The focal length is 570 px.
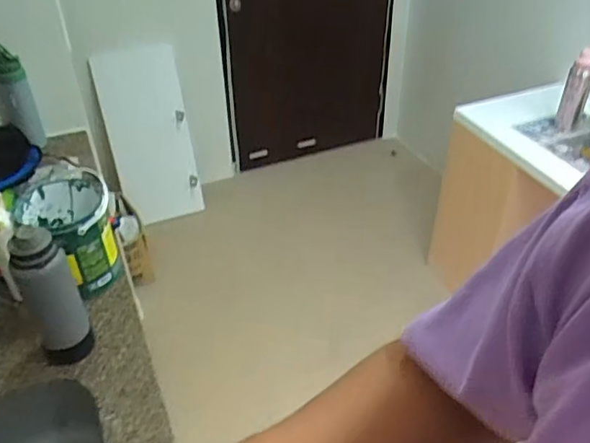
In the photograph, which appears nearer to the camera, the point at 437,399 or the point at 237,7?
the point at 437,399

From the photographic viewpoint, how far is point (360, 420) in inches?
15.30

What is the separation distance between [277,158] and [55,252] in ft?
6.803

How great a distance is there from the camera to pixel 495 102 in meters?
1.834

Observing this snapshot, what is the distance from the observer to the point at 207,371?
2.472 metres

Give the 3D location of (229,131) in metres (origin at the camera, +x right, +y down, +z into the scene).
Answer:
(-0.306, -0.420, 2.661)

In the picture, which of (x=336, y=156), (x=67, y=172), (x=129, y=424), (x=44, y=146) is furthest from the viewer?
(x=336, y=156)

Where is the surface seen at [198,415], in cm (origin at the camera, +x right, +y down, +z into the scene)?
(-40.4, 81.3, 238.5)

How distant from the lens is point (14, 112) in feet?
4.910

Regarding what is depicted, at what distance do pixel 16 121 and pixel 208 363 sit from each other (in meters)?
1.330

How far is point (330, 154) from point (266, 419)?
1.274 metres

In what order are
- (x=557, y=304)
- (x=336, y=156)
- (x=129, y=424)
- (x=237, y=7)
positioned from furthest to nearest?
(x=336, y=156)
(x=237, y=7)
(x=129, y=424)
(x=557, y=304)

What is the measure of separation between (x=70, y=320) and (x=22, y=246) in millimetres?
170

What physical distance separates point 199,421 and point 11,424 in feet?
4.639

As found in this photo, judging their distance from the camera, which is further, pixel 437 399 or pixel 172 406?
pixel 172 406

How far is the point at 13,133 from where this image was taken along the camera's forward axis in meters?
1.274

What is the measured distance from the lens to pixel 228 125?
2.643 m

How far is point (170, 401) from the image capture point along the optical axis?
92.44 inches

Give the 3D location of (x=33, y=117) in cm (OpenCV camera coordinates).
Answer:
(-67.6, -26.7, 148.0)

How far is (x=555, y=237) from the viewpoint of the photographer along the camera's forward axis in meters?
0.252

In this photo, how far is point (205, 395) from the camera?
2400 mm

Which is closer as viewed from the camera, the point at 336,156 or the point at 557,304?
the point at 557,304

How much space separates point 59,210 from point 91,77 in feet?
3.882
